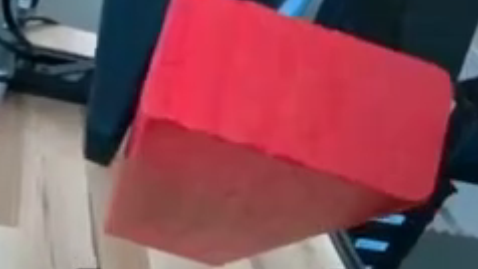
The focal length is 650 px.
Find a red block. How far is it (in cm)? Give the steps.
Pixel: (284, 147)
Edges: (142, 106), (428, 194)
Span in pixels = sqrt((428 - 142)^2 + (194 - 106)^2) = 299 px
Actual span ≈ 3.0 cm
Depth = focal length * actual span / span in pixels = 650 * 3.0 / 299 = 6.5 cm
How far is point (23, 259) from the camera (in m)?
0.458
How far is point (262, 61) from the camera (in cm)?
6.4
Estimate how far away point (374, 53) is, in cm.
6.5
